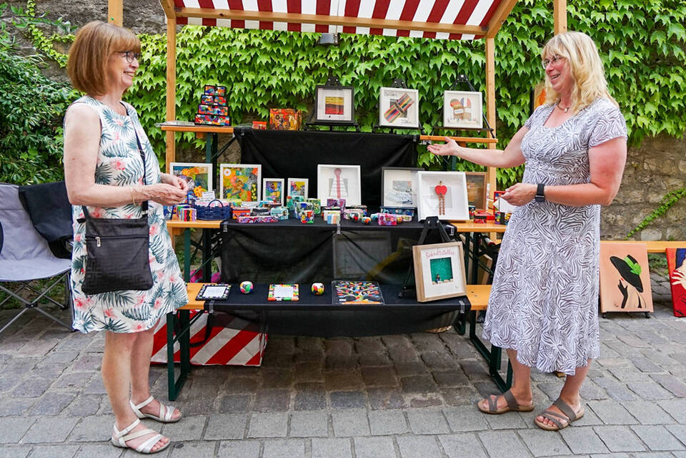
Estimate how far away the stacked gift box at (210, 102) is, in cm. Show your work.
Endpoints: (212, 85), (212, 125)
Physical span ≈ 30.4 cm
Span in the image = 125 - 85 = 40 px
Focal length ≈ 470 px
Depth = focal length * physical span / span in the image = 470 * 30.4 / 40 = 357.2 cm
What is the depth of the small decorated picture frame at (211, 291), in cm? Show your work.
Endpoints: (198, 292), (229, 292)
Physical span ≈ 18.8 cm
Span in the image = 229 - 198 = 31 px
Depth = focal length * physical span / span in the image = 470 * 18.8 / 31 = 285.0 cm
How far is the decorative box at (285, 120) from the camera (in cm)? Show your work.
Endpoints: (269, 119), (301, 119)
Physical span ≈ 26.0 cm
Span in the image = 301 - 269 = 32 px
Depth = focal length * physical span / span in the image = 470 * 26.0 / 32 = 381.9 cm
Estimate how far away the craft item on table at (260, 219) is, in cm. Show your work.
Endpoints: (236, 220), (278, 218)
Physical span ≈ 27.7 cm
Span in the image = sqrt((278 - 236)^2 + (220 - 218)^2) = 42 px
Depth = focal length * physical span / span in the image = 470 * 27.7 / 42 = 310.0 cm
